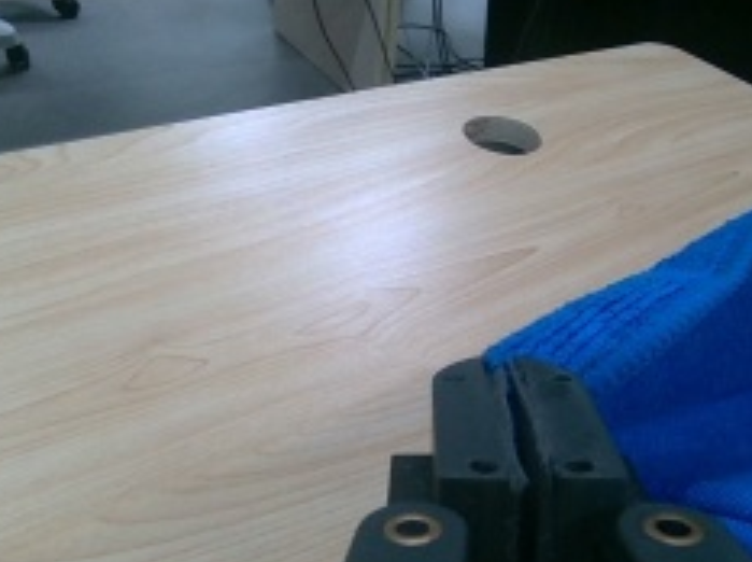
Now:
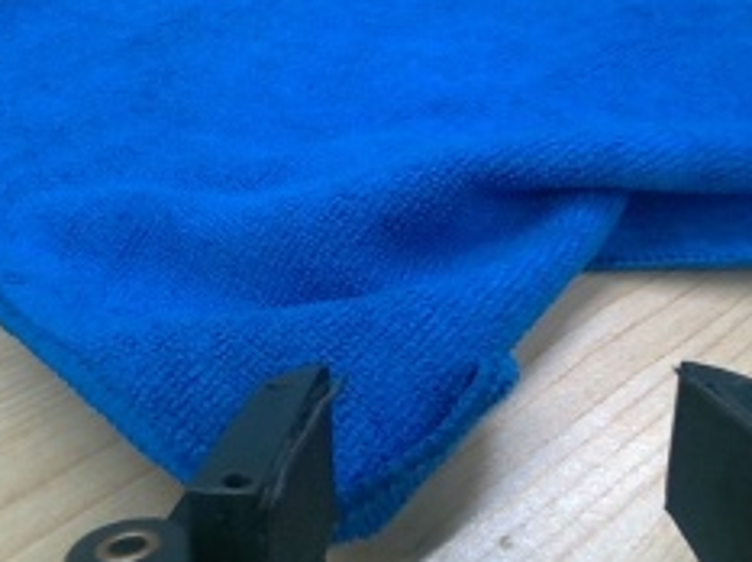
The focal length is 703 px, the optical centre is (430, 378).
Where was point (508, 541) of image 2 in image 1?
out of view
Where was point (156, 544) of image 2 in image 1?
on the gripper
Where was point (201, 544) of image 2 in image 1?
on the gripper
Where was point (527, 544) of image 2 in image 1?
out of view
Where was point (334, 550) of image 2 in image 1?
out of view
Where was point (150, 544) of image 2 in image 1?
on the gripper
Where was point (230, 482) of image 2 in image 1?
on the gripper
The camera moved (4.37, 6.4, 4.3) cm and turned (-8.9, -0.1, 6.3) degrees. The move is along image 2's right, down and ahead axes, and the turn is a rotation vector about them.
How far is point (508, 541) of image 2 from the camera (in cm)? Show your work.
Same point in image 1: out of view, so can't triangulate
Estimated depth ≈ 13.6 cm
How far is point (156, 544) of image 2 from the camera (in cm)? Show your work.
Same point in image 1: it moves with the camera, so can't triangulate
Estimated depth ≈ 6.6 cm
